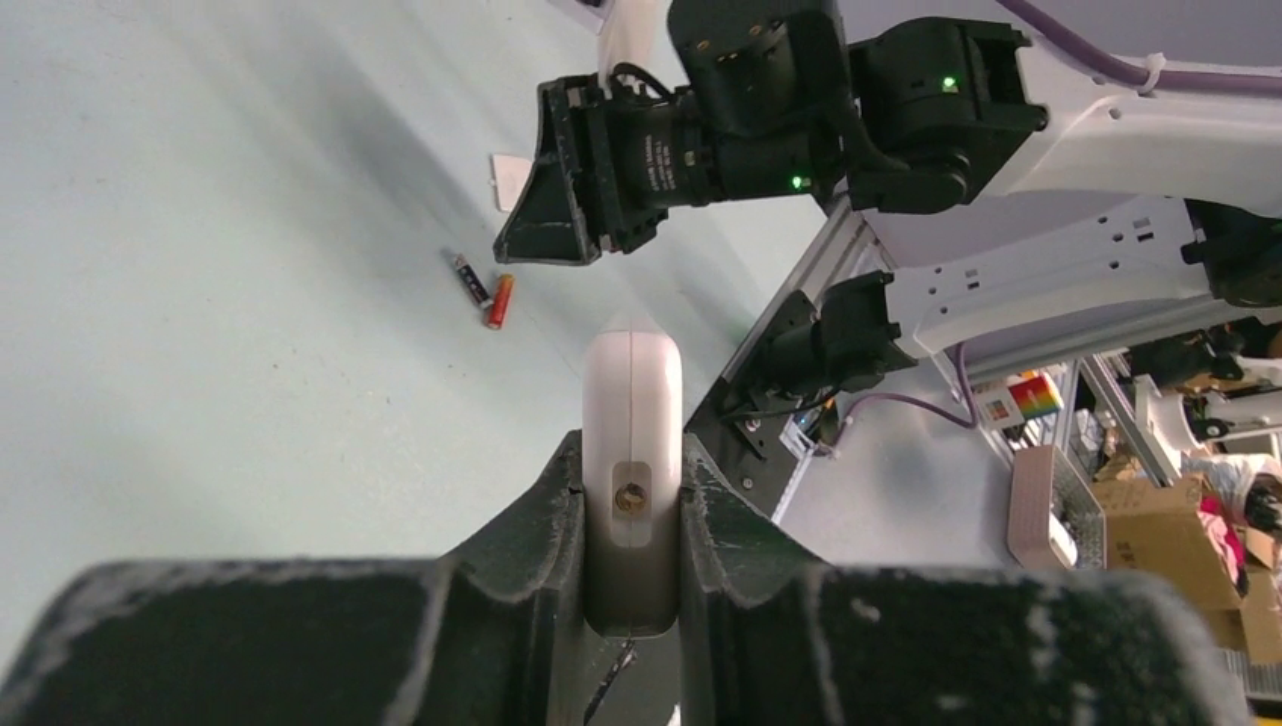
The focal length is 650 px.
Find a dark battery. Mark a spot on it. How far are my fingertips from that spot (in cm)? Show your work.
Where the fingertips would meet: at (639, 447), depth ≈ 14.9 cm
Dark battery: at (464, 271), depth ≈ 46.4 cm
Ahead = object depth − fingertip depth = 46.4 − 14.9 = 31.5 cm
Right of the fingertips ≈ -12.8 cm
Down from the fingertips ≈ -8.5 cm
Distance = √(ahead² + right² + down²) = √(31.5² + (-12.8)² + (-8.5)²) = 35.0 cm
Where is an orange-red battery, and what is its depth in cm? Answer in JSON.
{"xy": [505, 279], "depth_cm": 48.0}
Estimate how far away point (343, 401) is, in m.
0.395
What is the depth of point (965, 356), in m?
0.856
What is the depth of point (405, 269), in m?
0.444
